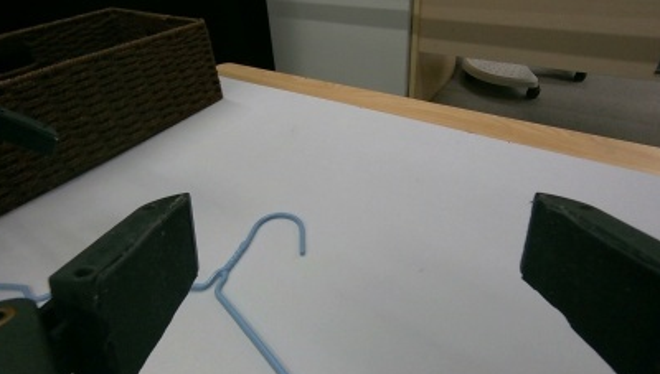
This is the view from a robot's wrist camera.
(1) Note to self: check how much farther the basket at (93, 86) is from the camera than the spot at (236, 351).
Solution: 6.6 inches.
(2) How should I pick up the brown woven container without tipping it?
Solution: Grip its rim and keep it level
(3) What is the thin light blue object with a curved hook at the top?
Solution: A clothes hanger
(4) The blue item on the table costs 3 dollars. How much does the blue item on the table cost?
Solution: The blue item costs 3 dollars.
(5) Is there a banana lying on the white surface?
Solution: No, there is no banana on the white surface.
